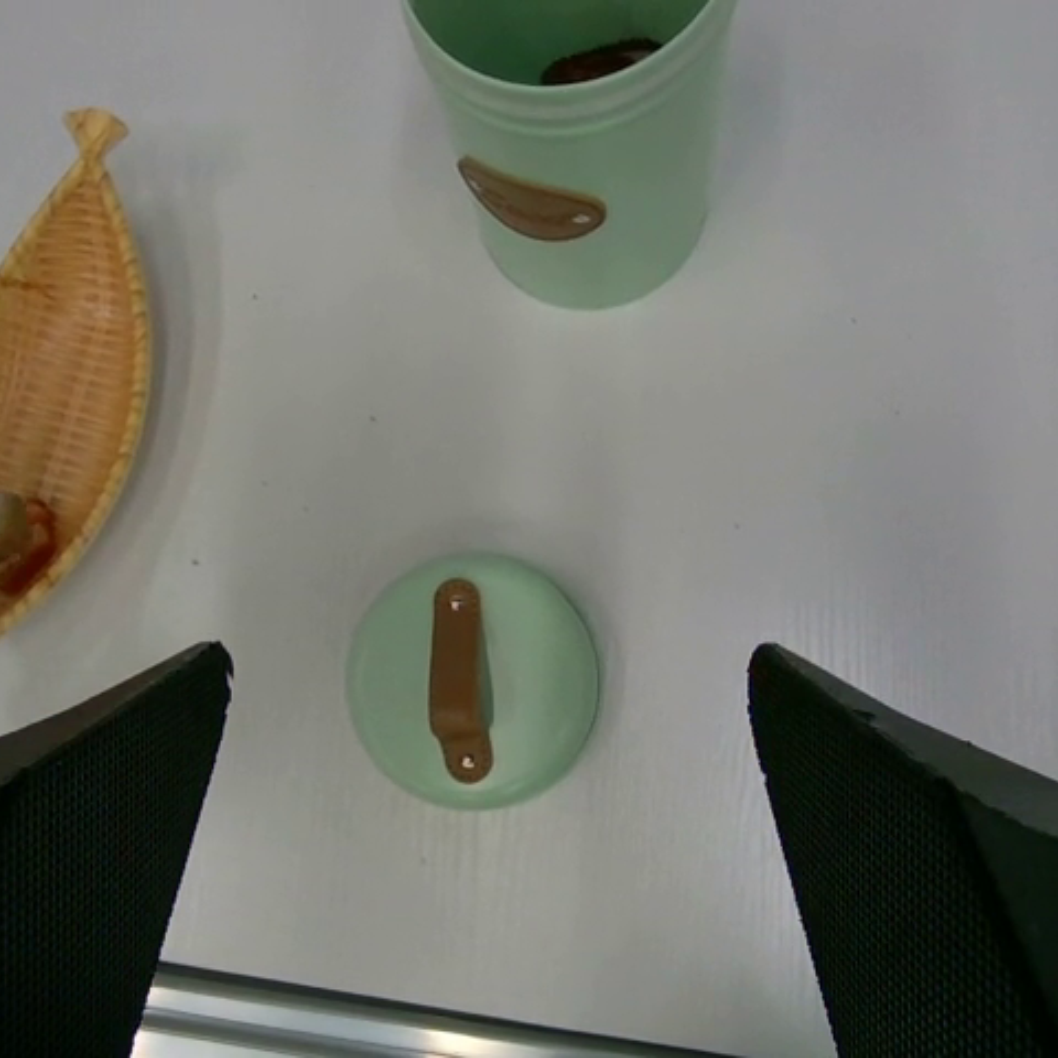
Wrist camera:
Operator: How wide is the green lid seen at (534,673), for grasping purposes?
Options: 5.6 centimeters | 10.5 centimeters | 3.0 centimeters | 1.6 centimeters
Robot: 10.5 centimeters
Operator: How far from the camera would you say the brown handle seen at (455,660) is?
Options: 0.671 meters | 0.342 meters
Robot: 0.342 meters
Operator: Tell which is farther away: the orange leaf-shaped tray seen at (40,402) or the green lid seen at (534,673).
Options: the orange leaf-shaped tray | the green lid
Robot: the orange leaf-shaped tray
